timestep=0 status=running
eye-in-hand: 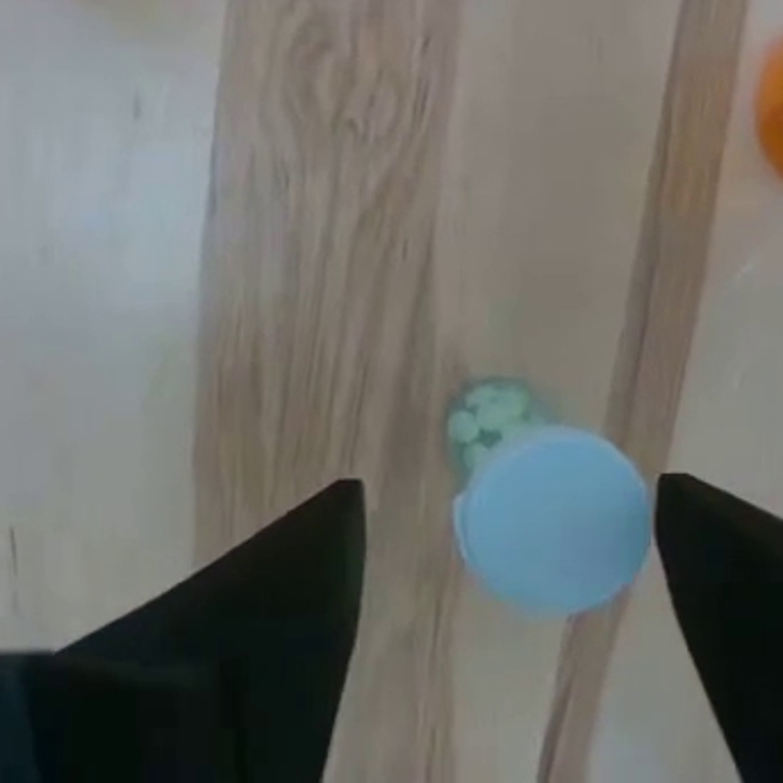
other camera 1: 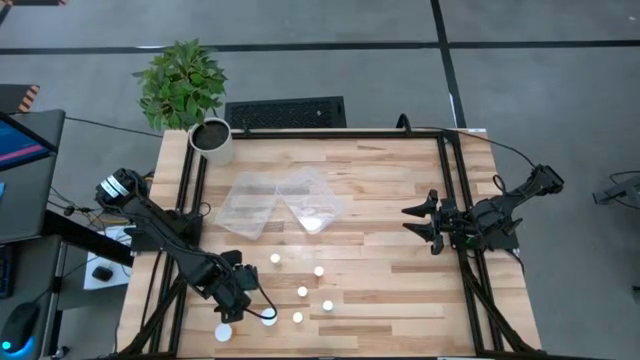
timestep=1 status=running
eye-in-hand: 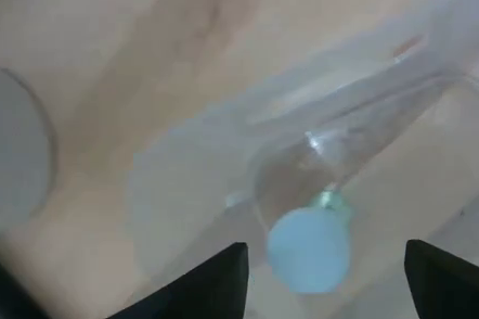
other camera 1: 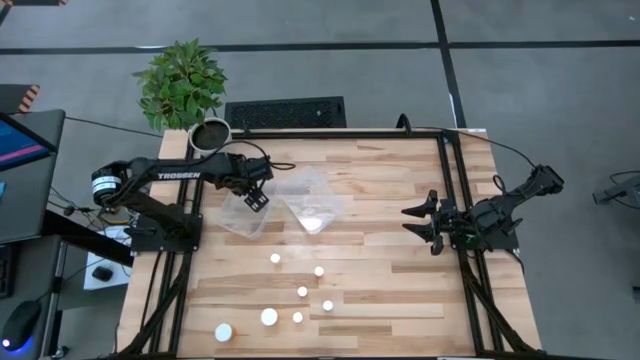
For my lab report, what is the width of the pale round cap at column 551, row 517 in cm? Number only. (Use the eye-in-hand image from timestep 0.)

2.4

